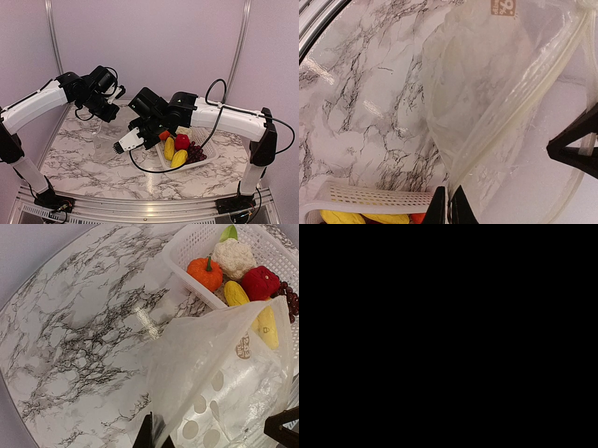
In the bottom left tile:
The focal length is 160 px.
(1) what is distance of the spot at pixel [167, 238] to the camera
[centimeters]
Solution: 36.4 centimeters
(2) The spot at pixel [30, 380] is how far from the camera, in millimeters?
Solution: 331 millimeters
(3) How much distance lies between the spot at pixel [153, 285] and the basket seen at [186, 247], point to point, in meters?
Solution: 0.114 meters
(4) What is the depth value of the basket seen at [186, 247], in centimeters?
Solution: 28.0 centimeters
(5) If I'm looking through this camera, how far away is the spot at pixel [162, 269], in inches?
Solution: 13.8 inches
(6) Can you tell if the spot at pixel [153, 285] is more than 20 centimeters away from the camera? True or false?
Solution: true
